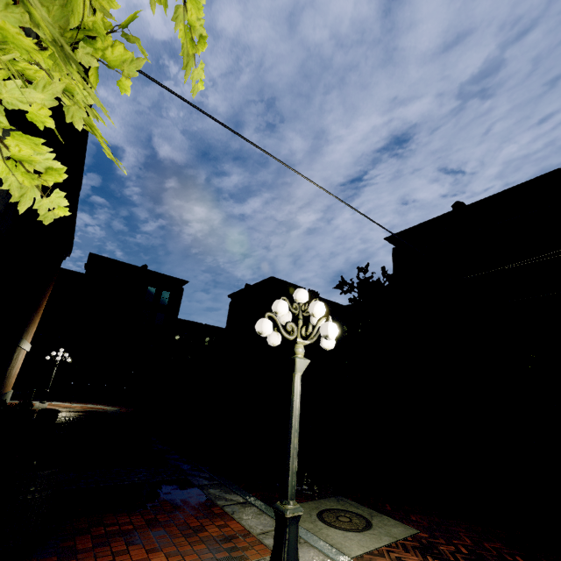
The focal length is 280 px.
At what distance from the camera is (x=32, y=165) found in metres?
1.03

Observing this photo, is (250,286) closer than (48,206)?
No

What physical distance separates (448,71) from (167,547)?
110 m

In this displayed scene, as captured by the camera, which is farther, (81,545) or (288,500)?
(81,545)

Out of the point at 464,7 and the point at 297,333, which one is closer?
the point at 297,333

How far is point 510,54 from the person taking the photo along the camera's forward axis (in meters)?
69.6

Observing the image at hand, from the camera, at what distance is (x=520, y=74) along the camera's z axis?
69.2m

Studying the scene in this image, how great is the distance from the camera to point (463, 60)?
76.5 metres

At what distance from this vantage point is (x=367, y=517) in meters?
5.81

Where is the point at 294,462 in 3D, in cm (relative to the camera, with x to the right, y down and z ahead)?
(17, 232, 358)

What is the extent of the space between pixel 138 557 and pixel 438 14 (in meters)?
115

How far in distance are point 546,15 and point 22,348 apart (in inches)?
4283

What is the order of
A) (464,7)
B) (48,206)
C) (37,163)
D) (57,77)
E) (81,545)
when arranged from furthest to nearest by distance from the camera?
(464,7)
(81,545)
(48,206)
(37,163)
(57,77)

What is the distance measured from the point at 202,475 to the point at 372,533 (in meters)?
4.18

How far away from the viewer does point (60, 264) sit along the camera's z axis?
18719 millimetres

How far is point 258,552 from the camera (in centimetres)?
405

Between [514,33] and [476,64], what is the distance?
27.5 feet

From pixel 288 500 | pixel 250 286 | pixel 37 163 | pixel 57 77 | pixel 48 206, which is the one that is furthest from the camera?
pixel 250 286

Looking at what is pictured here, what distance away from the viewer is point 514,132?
72312mm

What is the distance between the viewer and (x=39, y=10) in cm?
62

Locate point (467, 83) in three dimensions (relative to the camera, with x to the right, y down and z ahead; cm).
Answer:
(5154, -5420, 7725)

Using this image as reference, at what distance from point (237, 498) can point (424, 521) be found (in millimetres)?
3972

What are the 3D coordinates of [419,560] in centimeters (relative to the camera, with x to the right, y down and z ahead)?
(220, 443, 443)
